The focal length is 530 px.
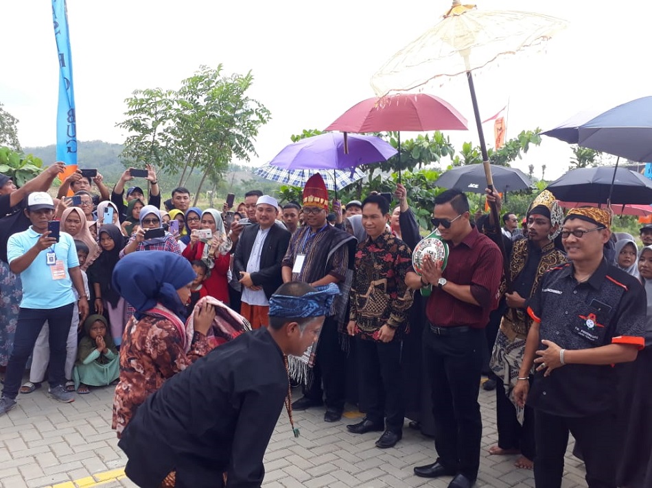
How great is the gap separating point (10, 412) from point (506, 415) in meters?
4.70

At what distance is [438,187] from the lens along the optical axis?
10195mm

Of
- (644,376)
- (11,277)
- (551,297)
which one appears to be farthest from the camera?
(11,277)

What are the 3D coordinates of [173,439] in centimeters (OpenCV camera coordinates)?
(-61, 78, 211)

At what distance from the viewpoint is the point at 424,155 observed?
10406mm

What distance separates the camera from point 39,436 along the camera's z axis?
4707 mm

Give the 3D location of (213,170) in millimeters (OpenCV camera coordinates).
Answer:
(-2887, -1887, 13492)

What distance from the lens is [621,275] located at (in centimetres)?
283

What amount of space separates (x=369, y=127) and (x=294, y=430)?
9.15ft

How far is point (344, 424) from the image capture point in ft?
16.6

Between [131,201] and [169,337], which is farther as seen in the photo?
[131,201]

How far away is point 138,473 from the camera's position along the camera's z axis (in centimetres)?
221

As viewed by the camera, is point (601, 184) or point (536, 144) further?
point (536, 144)

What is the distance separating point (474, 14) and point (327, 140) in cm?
272

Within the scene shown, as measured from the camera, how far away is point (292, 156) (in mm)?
5586

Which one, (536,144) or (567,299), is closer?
(567,299)

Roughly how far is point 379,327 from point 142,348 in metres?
2.41

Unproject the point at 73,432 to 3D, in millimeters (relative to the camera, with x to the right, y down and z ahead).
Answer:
(-2309, 1726, 4816)

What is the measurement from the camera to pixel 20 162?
34.6ft

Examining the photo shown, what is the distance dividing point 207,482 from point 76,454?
289 centimetres

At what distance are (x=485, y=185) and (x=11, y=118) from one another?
33410mm

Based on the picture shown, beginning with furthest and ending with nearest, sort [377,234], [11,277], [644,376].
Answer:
[11,277], [377,234], [644,376]

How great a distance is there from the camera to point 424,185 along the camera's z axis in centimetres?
1052
